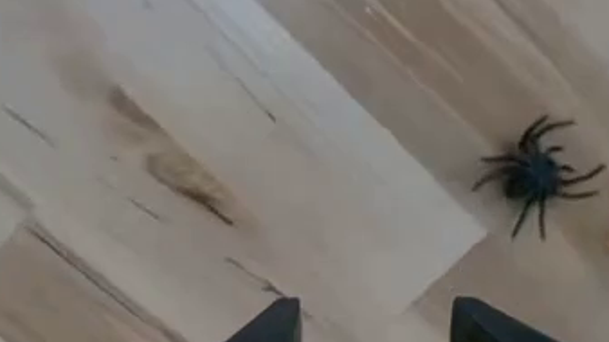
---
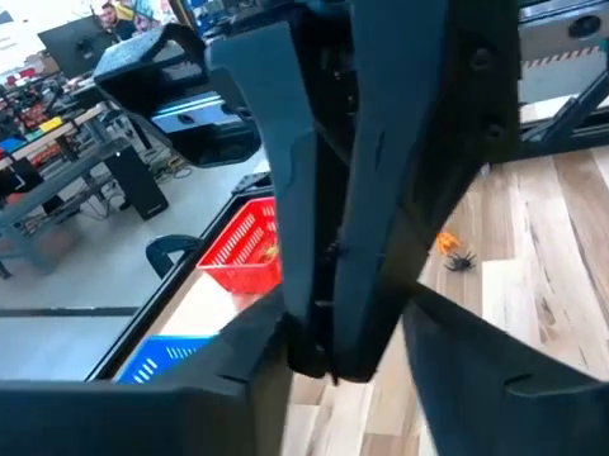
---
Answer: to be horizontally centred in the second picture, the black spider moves left.
